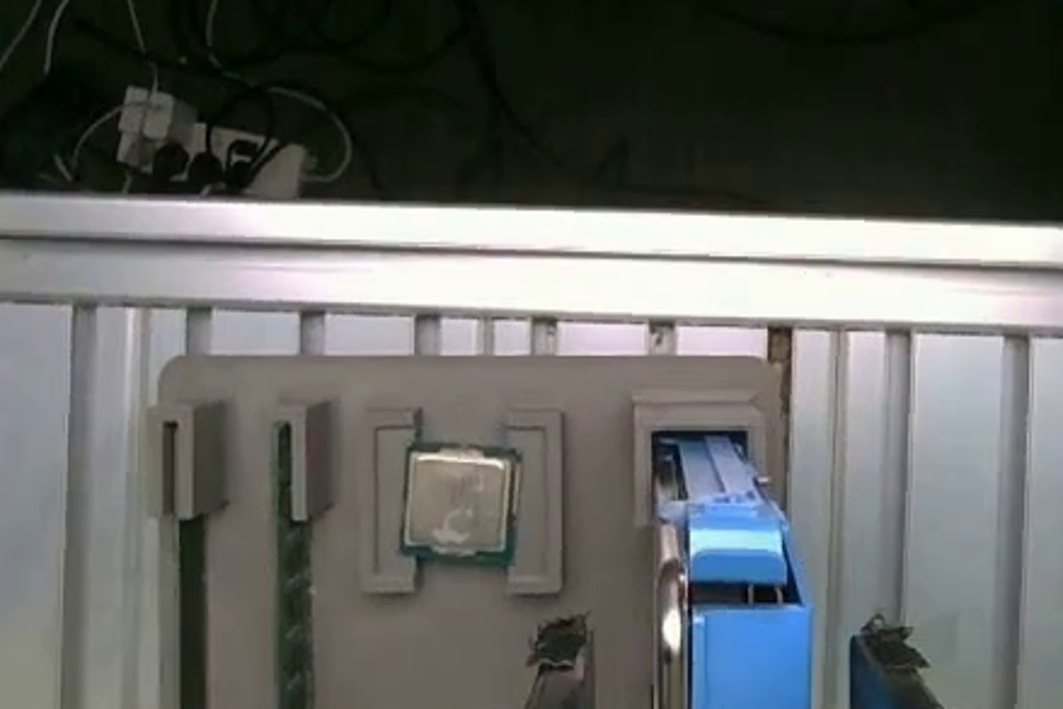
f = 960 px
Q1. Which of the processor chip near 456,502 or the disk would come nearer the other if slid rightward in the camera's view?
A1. the processor chip

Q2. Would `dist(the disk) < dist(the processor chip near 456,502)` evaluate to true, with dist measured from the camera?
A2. yes

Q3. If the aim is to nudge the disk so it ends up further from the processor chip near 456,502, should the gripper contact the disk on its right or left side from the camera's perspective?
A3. left

